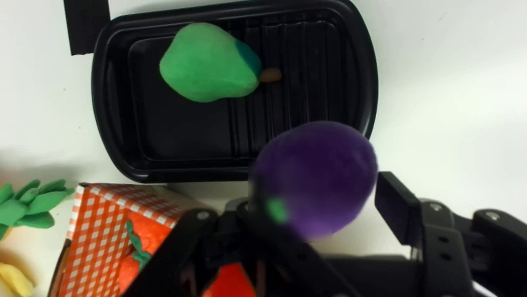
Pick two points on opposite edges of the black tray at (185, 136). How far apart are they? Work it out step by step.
Actual span ≈ 25.1 cm
Edges: (93, 108), (377, 74)
Span in pixels = √((377 - 93)² + (108 - 74)²) = 286 px
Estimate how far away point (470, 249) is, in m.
0.114
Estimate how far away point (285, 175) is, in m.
0.143
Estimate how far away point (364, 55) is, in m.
0.244
